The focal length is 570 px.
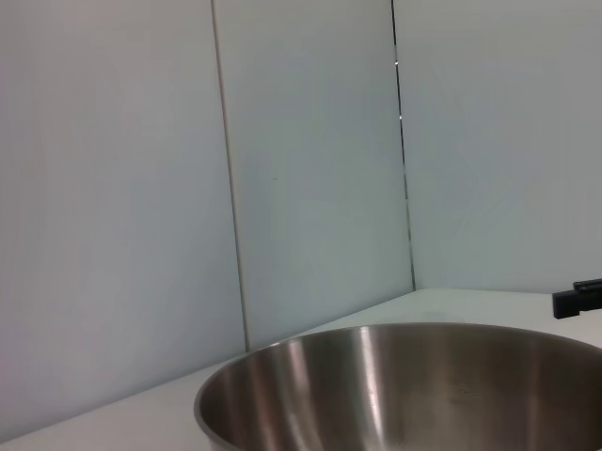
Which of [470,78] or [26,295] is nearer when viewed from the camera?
[26,295]

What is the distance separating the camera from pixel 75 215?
0.536 m

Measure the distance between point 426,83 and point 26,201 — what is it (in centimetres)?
62.6

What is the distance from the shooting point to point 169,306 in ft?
2.006

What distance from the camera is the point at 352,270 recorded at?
0.839m

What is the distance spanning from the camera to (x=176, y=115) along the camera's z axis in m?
0.614

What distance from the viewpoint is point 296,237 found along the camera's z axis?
0.750m

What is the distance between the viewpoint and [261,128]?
702mm

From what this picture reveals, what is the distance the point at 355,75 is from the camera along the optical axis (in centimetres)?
83.9

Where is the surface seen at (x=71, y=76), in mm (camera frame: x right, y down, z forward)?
(-205, -140, 532)

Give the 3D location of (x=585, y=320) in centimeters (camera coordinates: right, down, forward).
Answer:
(33.9, 10.9, 67.6)

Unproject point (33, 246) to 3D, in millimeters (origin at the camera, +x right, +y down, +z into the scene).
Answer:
(-231, 16, 510)

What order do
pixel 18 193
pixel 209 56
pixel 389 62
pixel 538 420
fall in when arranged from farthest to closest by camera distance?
pixel 389 62
pixel 209 56
pixel 18 193
pixel 538 420

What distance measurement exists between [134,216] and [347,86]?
0.392 metres

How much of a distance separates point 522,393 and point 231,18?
513 millimetres

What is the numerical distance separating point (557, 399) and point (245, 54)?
0.511 m

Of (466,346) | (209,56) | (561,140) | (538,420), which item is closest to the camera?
(538,420)

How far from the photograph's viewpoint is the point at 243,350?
0.686 meters

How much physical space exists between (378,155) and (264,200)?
25.4 centimetres

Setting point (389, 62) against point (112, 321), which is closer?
point (112, 321)

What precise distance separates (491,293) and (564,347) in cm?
54.0

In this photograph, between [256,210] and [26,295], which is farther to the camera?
[256,210]

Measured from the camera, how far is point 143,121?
58.6 cm
